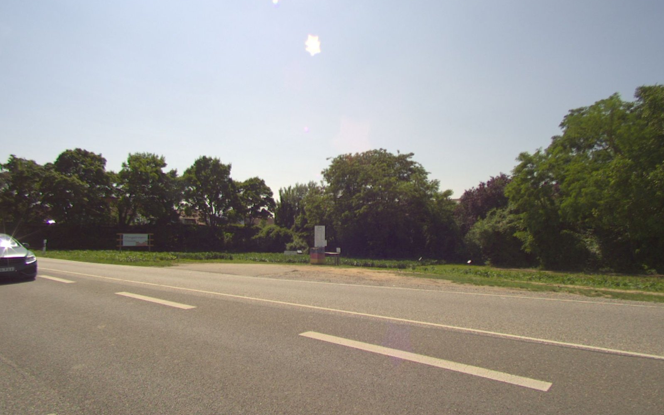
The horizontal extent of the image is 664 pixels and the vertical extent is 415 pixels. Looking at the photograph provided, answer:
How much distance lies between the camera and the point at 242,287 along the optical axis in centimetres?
1115

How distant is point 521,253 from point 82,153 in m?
54.2

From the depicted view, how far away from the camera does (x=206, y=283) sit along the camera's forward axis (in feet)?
39.4

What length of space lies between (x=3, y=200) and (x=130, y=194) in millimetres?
13234

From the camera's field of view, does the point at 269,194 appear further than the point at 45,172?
Yes

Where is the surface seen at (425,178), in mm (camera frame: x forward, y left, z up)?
(61417, -13768, 4178)

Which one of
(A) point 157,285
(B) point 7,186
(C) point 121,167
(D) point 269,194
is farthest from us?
(D) point 269,194

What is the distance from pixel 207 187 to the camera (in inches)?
2473

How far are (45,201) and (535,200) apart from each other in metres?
53.3

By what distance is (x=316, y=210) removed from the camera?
55.5 metres

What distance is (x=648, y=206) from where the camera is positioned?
32.4 meters

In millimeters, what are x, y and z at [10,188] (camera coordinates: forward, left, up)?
(46364, 36270, 2034)

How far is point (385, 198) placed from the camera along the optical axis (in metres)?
50.6

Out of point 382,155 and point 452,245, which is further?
point 382,155

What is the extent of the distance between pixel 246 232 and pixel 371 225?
1355 inches

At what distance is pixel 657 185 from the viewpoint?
97.9 feet

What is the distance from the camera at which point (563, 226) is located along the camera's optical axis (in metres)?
43.9

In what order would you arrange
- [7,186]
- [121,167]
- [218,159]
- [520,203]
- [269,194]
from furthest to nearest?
1. [269,194]
2. [218,159]
3. [121,167]
4. [7,186]
5. [520,203]

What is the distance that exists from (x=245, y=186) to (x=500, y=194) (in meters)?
42.3

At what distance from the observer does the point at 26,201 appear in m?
49.2

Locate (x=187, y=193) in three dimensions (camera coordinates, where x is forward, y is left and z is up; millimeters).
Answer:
(70824, 24790, 2338)

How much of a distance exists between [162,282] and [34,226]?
46.1m
